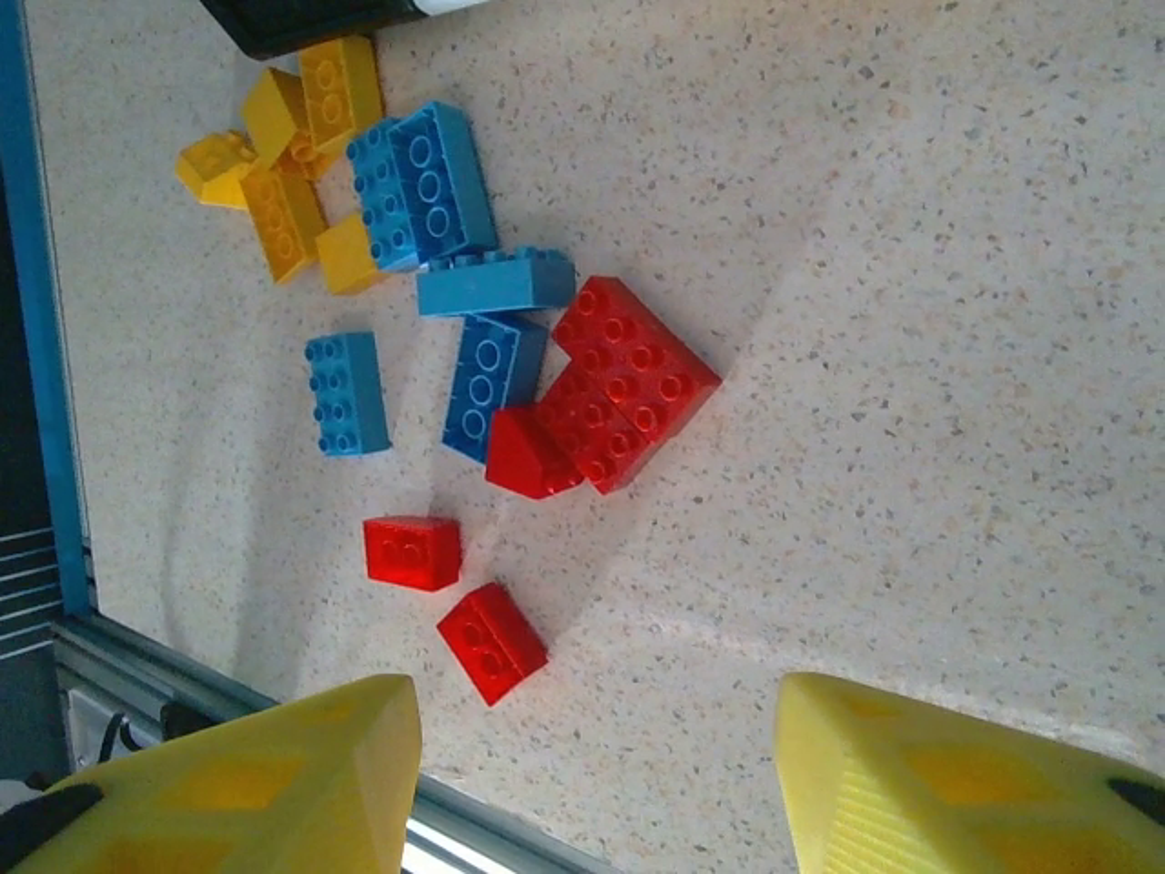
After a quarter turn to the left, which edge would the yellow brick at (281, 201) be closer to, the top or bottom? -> bottom
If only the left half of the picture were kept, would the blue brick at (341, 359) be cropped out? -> no
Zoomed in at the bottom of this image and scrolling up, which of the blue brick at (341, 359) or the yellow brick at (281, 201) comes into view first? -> the blue brick
